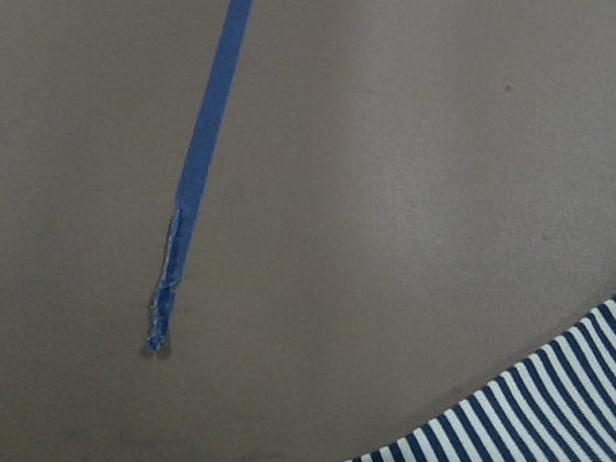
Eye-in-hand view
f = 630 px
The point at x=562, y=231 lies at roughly 246 mm from the camera.
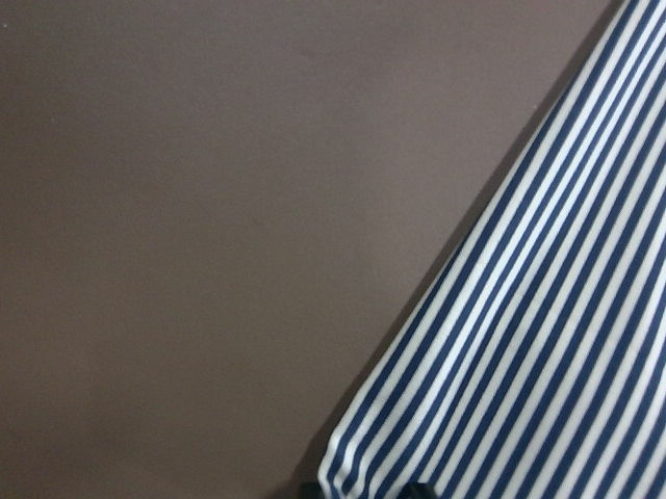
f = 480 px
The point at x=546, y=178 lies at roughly 169 mm from the camera.
